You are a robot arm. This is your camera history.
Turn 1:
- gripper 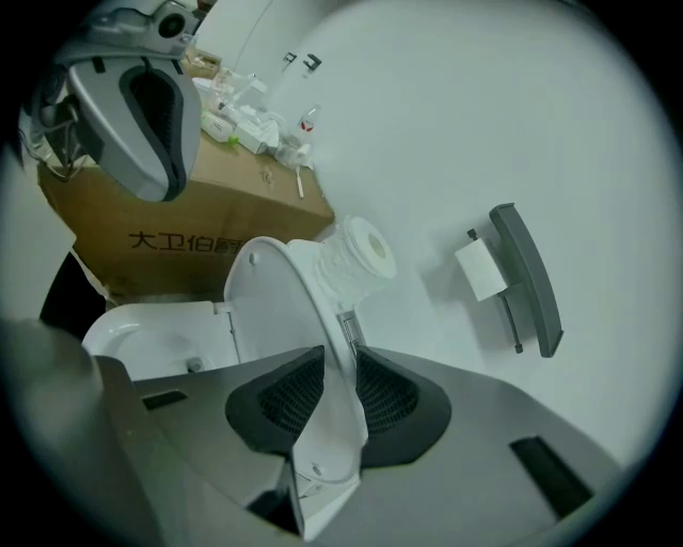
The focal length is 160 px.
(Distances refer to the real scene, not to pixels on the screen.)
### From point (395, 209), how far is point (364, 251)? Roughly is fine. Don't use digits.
Twenty-nine centimetres

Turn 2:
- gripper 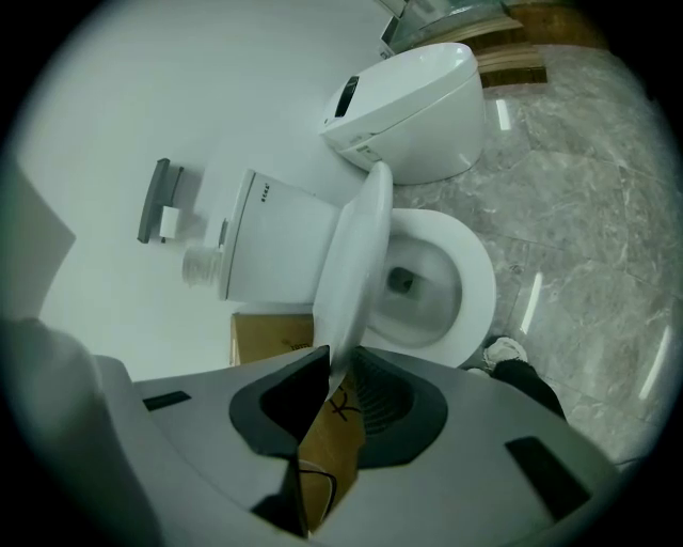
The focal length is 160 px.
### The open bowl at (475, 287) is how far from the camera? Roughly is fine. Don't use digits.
Twenty-one centimetres

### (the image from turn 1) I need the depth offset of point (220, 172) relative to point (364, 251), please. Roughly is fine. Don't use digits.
Ten centimetres

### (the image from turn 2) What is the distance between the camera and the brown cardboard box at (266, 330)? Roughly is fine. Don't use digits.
Sixty-one centimetres

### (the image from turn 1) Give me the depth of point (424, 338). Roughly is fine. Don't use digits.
Thirty-six centimetres

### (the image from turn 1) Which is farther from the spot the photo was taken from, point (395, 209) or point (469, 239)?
Point (395, 209)

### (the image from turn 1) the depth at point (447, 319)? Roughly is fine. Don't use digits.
Thirty-three centimetres

